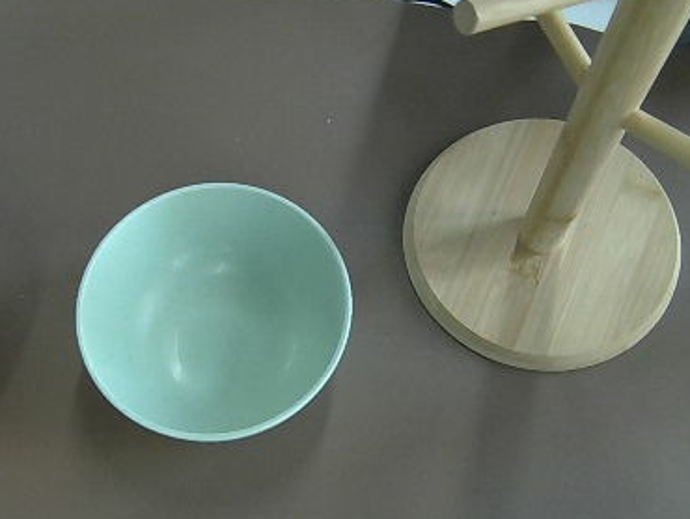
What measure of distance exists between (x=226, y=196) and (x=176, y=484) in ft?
0.493

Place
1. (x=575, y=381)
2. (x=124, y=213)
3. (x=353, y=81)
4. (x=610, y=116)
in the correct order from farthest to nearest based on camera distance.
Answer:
(x=353, y=81)
(x=124, y=213)
(x=575, y=381)
(x=610, y=116)

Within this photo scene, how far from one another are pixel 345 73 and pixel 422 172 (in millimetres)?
82

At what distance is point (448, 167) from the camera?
0.499m

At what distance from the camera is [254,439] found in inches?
17.49

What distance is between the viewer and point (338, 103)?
20.90 inches

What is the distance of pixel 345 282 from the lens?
0.419 meters

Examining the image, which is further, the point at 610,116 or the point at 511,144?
the point at 511,144

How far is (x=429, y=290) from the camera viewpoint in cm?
47.0

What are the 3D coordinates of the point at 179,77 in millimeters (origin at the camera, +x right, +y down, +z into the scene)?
(-102, -112, 538)

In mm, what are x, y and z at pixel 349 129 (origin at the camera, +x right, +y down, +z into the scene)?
(2, -77, 523)

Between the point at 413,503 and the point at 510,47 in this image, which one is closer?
the point at 413,503

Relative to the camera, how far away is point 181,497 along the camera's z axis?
0.431 m

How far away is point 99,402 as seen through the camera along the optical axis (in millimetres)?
451

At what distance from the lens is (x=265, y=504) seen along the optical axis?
1.411ft

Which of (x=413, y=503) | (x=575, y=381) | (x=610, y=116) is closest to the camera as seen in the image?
(x=610, y=116)

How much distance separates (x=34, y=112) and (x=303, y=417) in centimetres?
25.2

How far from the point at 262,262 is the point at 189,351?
2.42 inches

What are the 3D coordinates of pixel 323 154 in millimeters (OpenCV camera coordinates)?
(-13, -62, 516)

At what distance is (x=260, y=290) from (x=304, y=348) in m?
0.046

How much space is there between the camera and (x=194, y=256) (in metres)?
0.460

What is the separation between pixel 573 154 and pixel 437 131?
0.144 metres

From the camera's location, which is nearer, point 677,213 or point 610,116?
point 610,116
